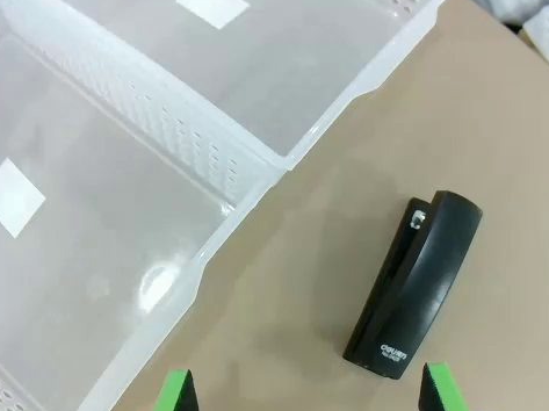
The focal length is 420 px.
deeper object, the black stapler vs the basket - the black stapler
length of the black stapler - 112 mm
